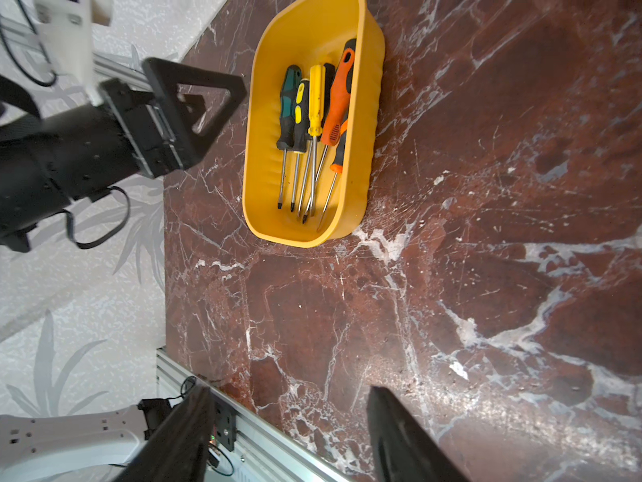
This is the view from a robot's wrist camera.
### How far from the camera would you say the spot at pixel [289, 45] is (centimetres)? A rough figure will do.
35 cm

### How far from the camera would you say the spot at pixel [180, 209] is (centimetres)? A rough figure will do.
64 cm

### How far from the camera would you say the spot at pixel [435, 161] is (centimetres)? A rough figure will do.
27 cm

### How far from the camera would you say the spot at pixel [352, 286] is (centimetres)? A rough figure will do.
33 cm

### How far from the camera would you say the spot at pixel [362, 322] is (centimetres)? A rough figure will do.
32 cm

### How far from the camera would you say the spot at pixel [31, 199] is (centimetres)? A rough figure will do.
16 cm

